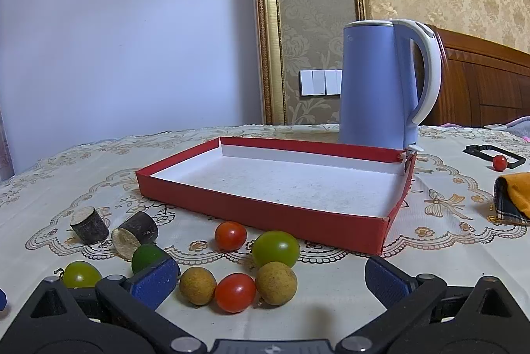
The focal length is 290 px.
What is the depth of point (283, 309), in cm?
18.1
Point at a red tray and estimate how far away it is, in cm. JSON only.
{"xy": [338, 195], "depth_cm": 33.1}
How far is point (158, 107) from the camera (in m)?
1.016
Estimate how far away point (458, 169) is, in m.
0.386
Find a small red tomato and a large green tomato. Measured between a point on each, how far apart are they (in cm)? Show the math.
Small red tomato: pixel (235, 292), depth ≈ 17.5 cm
Large green tomato: pixel (274, 246), depth ≈ 20.6 cm
Difference across the image ≈ 3.4 cm
Depth difference = 20.6 - 17.5 = 3.1 cm
Distance = √(difference across the image² + depth difference²) = √(3.4² + 3.1²) = 4.6 cm
